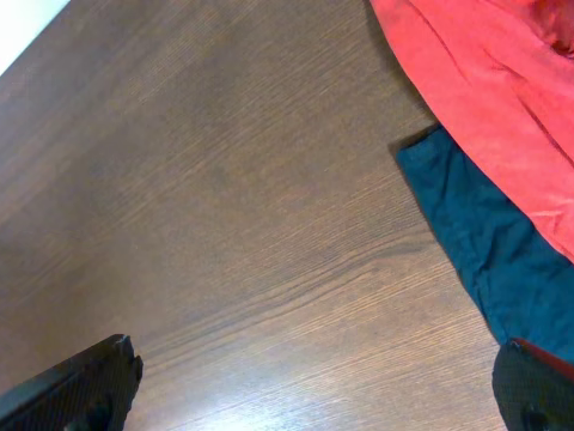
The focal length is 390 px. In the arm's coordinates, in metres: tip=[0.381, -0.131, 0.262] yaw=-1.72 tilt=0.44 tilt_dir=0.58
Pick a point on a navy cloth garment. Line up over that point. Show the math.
Navy cloth garment: at (543, 305)
Going straight down, the gripper lands at: (406, 223)
Error right in the image ≈ 0.111 m
Error up in the image ≈ -0.059 m
Image right, in the arm's axes = (cos(yaw), sin(yaw)) = (cos(-1.72), sin(-1.72)) = (-0.149, -0.989)
Image up, in the arm's axes = (-sin(yaw), cos(yaw)) = (0.989, -0.149)
Move = error right · image right + error up · image up = 0.111 · (-0.149, -0.989) + (-0.059) · (0.989, -0.149) = (-0.075, -0.101) m
New position = tip + move = (0.381, -0.131) + (-0.075, -0.101) = (0.306, -0.232) m
Length of the move = √((-0.075)² + (-0.101)²) = 0.126 m
Lined up before the move (within 0.02 m)? 0.126 ≥ 0.02, so no
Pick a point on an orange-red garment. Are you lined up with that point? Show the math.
Orange-red garment: at (556, 82)
Going straight down, the gripper lands at: (406, 223)
Error right in the image ≈ 0.102 m
Error up in the image ≈ 0.107 m
Image right, in the arm's axes = (cos(yaw), sin(yaw)) = (cos(-1.72), sin(-1.72)) = (-0.149, -0.989)
Image up, in the arm's axes = (-sin(yaw), cos(yaw)) = (0.989, -0.149)
Move = error right · image right + error up · image up = 0.102 · (-0.149, -0.989) + 0.107 · (0.989, -0.149) = (0.091, -0.117) m
New position = tip + move = (0.381, -0.131) + (0.091, -0.117) = (0.472, -0.248) m
Length of the move = √(0.091² + (-0.117)²) = 0.148 m
Lined up (within 0.02 m)? 0.148 ≥ 0.02, so no
